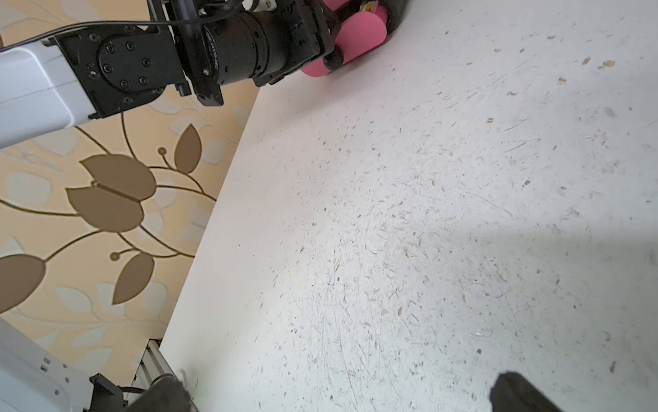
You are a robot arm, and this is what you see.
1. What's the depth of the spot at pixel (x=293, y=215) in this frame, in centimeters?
43.7 centimeters
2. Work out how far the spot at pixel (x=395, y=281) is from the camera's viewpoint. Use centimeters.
26.9 centimeters
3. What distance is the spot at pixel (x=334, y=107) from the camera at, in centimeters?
46.5 centimeters
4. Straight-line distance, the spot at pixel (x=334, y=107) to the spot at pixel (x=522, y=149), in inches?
11.3 inches
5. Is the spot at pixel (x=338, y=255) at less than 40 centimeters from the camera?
Yes
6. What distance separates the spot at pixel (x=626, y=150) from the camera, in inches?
7.2 inches
